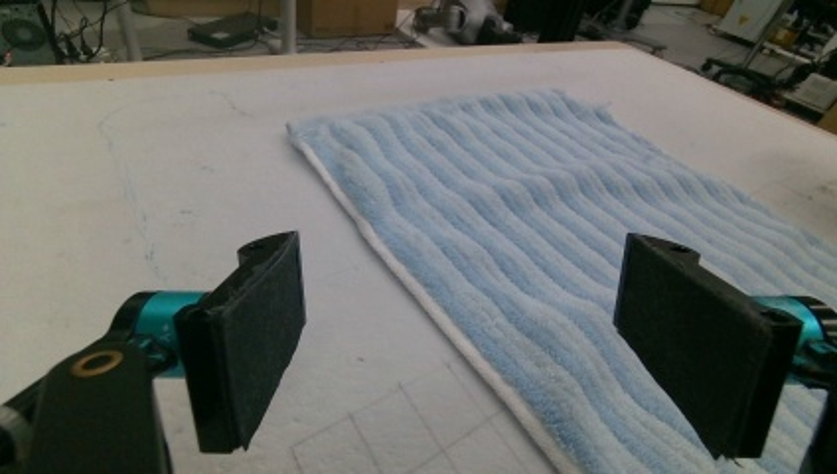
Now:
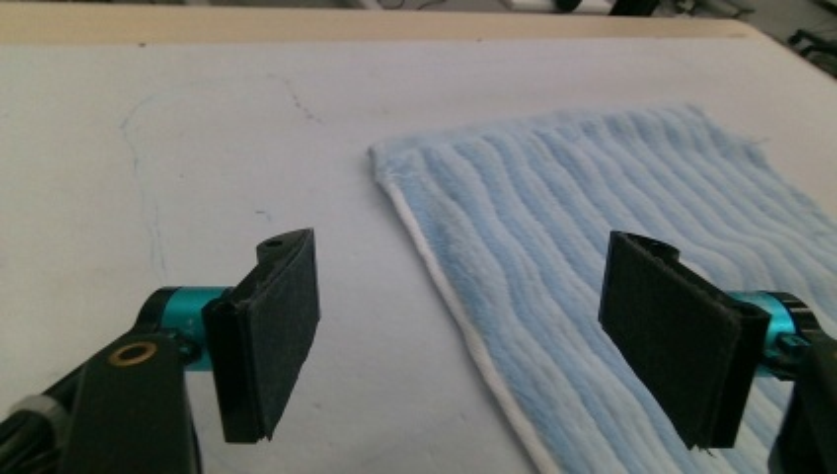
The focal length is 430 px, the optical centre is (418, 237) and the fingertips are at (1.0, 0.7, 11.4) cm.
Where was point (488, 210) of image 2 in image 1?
[377, 154]
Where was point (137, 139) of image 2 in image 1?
[110, 132]
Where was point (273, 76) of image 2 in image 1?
[213, 92]
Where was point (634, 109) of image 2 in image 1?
[503, 92]
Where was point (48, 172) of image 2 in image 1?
[44, 154]
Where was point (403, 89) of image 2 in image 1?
[315, 92]
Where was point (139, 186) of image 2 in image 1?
[113, 158]
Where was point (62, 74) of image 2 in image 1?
[50, 99]
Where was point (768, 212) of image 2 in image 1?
[612, 149]
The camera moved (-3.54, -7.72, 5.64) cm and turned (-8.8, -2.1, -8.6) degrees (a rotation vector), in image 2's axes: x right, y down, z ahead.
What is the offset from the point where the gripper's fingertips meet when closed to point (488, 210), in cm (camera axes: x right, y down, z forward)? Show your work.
In image 1: (377, 154)
Lens distortion: small
With the camera's turn undone = (377, 154) rotated by (8.8, 2.1, 8.6) degrees = (410, 79)
Parallax in y = 79 − 210 = -131 px
Pixels from centre = 79 − 237 = -158 px
Depth = (focal length × move down − pixels from centre × move ahead) ÷ parallax = (430 × (-7.72) − (-158) × 5.64) ÷ (-131) = (-3319.6 − (-891.12)) ÷ (-131) = -2428.48 ÷ (-131) = 18.5 cm
Right of the camera = (x − centre x) × depth ÷ focal length = (488 − 418) × 18.5 ÷ 430 = 3.0 cm
Down from the camera = (y − centre y) × depth ÷ focal length = (210 − 237) × 18.5 ÷ 430 = -1.2 cm
From the fingertips = (right, down, depth) − fingertips = (3.0, -1.2, 18.5) − (1.0, 0.7, 11.4) = (2.0, -1.9, 7.1) cm
Between the fingers? no
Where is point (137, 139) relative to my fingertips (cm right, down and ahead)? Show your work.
In image 1: (110, 132)
Lens distortion: small
With the camera's turn undone = (110, 132) rotated by (8.8, 2.1, 8.6) degrees = (141, 16)
Parallax in y = 16 − 139 = -123 px
Pixels from centre = 16 − 237 = -221 px
Depth = (focal length × move down − pixels from centre × move ahead) ÷ parallax = (430 × (-7.72) − (-221) × 5.64) ÷ (-123) = (-3319.6 − (-1246.44)) ÷ (-123) = -2073.16 ÷ (-123) = 16.9 cm
Right of the camera = (x − centre x) × depth ÷ focal length = (137 − 418) × 16.9 ÷ 430 = -11.0 cm
Down from the camera = (y − centre y) × depth ÷ focal length = (139 − 237) × 16.9 ÷ 430 = -3.9 cm
From the fingertips = (right, down, depth) − fingertips = (-11.0, -3.9, 16.9) − (1.0, 0.7, 11.4) = (-12.0, -4.6, 5.5) cm
Between the fingers? no
